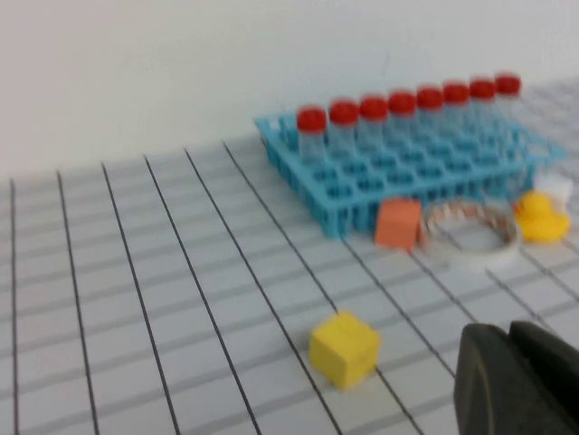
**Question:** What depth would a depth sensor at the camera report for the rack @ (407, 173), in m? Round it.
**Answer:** 0.52 meters

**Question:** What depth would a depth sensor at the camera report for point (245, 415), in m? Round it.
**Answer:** 0.35 meters

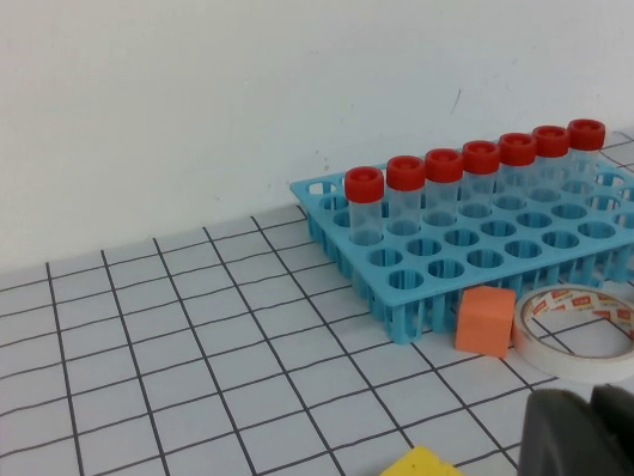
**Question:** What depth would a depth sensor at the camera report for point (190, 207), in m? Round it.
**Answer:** 0.65 meters

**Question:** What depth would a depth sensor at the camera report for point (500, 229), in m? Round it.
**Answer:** 0.56 meters

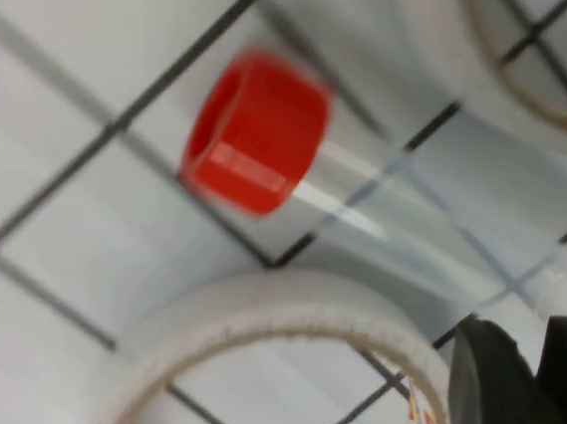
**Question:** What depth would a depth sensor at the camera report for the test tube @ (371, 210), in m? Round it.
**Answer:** 0.14 meters

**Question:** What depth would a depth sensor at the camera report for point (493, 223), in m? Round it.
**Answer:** 0.15 meters

